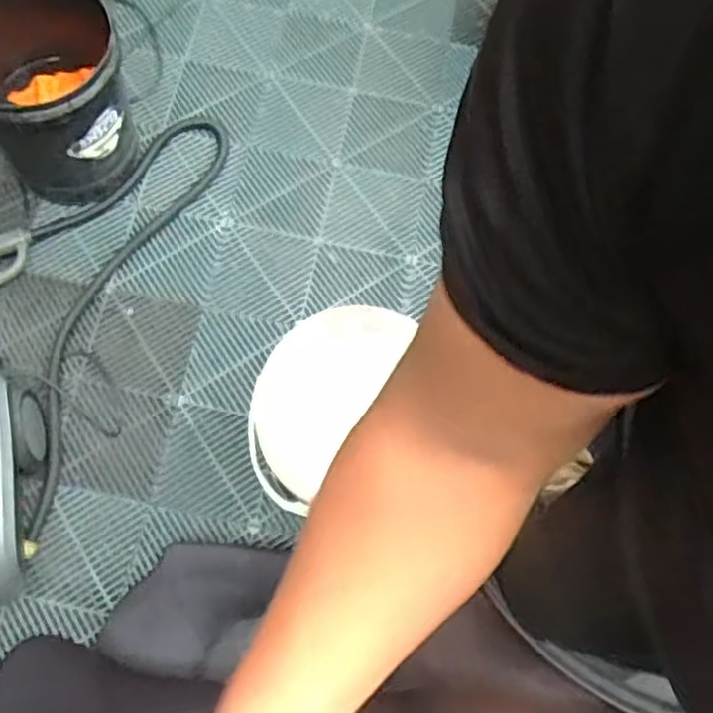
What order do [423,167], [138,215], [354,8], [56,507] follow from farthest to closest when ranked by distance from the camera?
[354,8]
[423,167]
[138,215]
[56,507]

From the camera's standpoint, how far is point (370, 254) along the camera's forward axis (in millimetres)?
1600

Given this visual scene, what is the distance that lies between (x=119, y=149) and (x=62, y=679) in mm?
990

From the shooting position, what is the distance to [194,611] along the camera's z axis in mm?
1192

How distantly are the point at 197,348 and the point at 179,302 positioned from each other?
0.378ft

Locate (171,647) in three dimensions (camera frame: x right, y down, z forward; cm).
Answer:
(-29.3, 45.6, 117.0)

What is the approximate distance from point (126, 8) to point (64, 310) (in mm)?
883

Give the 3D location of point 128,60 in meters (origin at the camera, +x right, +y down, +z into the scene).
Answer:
(-0.553, -0.717, 1.735)

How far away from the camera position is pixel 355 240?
1607mm

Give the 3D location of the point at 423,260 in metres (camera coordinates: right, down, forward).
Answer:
(0.144, -0.208, 1.595)

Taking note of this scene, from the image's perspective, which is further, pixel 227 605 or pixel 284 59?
pixel 284 59

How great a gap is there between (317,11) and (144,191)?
0.724m

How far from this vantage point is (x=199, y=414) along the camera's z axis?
1431 mm

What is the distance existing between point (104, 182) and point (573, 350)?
4.793 feet

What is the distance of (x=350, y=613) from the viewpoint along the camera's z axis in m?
0.412

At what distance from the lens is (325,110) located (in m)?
1.751

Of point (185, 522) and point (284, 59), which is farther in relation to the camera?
point (284, 59)

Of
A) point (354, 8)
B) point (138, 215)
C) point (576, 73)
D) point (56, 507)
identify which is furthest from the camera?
point (354, 8)

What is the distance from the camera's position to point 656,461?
1.193 feet

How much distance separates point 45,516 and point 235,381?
0.426 m

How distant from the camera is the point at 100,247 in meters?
1.524

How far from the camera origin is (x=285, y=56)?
183.8cm

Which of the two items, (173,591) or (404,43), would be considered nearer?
(173,591)
